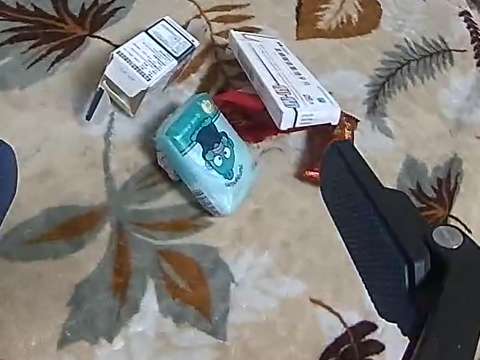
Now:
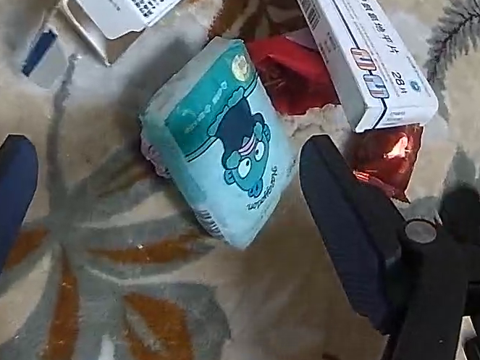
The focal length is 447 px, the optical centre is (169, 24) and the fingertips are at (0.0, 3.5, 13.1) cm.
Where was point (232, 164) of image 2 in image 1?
[209, 157]
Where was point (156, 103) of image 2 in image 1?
[160, 129]
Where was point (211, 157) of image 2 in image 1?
[195, 153]
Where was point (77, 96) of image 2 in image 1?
[117, 134]
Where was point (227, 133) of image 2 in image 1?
[203, 140]
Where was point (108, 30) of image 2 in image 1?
[129, 92]
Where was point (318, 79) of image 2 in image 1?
[259, 109]
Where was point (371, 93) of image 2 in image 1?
[285, 106]
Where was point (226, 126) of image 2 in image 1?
[201, 136]
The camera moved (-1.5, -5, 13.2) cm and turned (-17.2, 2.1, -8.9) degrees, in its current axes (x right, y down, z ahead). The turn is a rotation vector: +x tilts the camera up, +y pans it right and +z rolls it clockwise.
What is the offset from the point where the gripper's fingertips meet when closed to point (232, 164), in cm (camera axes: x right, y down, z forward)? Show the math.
In image 1: (209, 157)
Lens distortion: small
Corrected for the turn = (209, 157) rotated by (17.2, -2.1, 8.9) degrees = (181, 23)
Parallax in y = 23 − 164 = -141 px
Pixels from centre = 23 − 24 = -1 px
Depth = (focal length × move down − pixels from centre × move ahead) / parallax = (447 × (-5) − (-1) × 13.2) / (-141) = (-2235 − (-13.2)) / (-141) = -2221.8 / (-141) = 15.8 cm
Right of the camera ≈ 2.3 cm
Down from the camera ≈ 5.2 cm
From the fingertips = (right, down, depth) − fingertips = (2.3, 5.2, 15.8) − (0.0, 3.5, 13.1) = (2.3, 1.7, 2.7) cm
If I closed now, would that point be between the fingertips? no
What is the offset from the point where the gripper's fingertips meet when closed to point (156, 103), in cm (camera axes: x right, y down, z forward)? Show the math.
In image 1: (160, 129)
Lens distortion: small
Corrected for the turn = (160, 129) rotated by (17.2, -2.1, 8.9) degrees = (138, -10)
Parallax in y = -10 − 103 = -113 px
Pixels from centre = -10 − 24 = -34 px
Depth = (focal length × move down − pixels from centre × move ahead) / parallax = (447 × (-5) − (-34) × 13.2) / (-113) = (-2235 − (-448.8)) / (-113) = -1786.2 / (-113) = 15.8 cm
Right of the camera = (x − centre x) × depth / focal length = (156 − 169) × 15.8 / 447 = -0.5 cm
Down from the camera = (y − centre y) × depth / focal length = (103 − 24) × 15.8 / 447 = 2.8 cm
From the fingertips = (right, down, depth) − fingertips = (-0.5, 2.8, 15.8) − (0.0, 3.5, 13.1) = (-0.5, -0.7, 2.7) cm
If I closed now, would that point be between the fingertips? no
